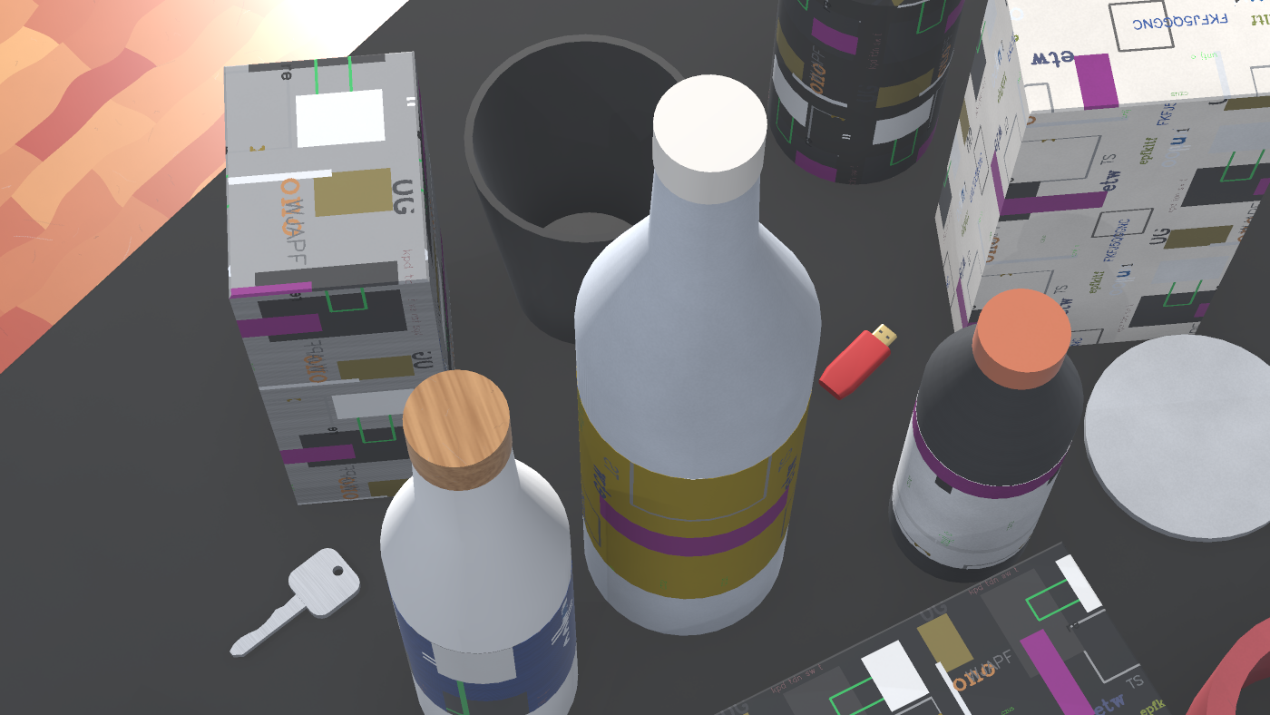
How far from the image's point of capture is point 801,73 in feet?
2.93

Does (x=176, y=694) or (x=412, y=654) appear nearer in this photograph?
(x=412, y=654)

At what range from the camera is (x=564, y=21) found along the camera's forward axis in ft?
3.24

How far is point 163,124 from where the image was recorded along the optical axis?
174.0 centimetres

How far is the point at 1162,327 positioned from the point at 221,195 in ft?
1.25

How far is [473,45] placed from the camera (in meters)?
0.98

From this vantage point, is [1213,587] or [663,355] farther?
[1213,587]

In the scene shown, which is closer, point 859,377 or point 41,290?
point 859,377

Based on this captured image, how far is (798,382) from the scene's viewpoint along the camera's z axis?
706 mm

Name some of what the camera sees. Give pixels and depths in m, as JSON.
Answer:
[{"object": "box", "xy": [336, 262], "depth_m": 0.740}, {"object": "plug", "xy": [857, 362], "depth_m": 0.911}]

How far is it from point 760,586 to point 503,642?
5.70 inches

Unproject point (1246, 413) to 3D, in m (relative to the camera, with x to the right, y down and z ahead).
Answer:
(0.237, 0.022, 0.904)

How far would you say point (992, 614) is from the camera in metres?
0.78

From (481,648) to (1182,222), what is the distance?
0.30 m

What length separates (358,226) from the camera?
745 millimetres

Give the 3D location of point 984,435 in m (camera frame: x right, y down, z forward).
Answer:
(0.116, 0.026, 0.771)

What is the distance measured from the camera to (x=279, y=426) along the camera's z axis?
82.4 centimetres

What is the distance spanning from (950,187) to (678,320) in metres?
0.26
